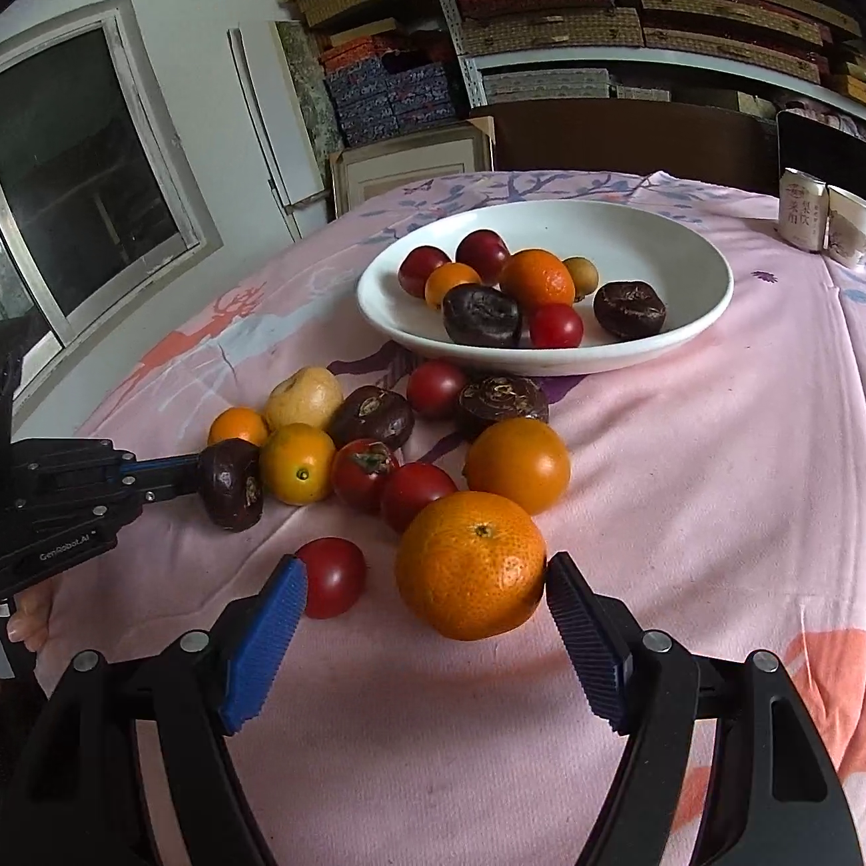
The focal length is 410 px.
width of the orange at (471, 557) in scene: 4.2 cm
3D dist the cherry tomato at (334, 563) to the white oval plate at (626, 242): 32.6 cm
